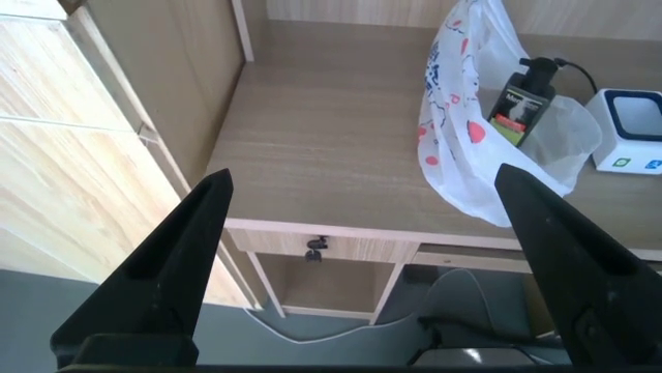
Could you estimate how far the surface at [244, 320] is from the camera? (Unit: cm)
105.7 centimeters.
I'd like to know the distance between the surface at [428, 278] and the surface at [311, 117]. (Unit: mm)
786 millimeters.
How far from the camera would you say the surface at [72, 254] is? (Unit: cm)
79.1 centimeters.
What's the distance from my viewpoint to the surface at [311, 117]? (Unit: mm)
547 millimeters.
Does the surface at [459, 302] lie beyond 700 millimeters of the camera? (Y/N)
Y.
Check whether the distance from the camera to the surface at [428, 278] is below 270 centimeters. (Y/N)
Y.
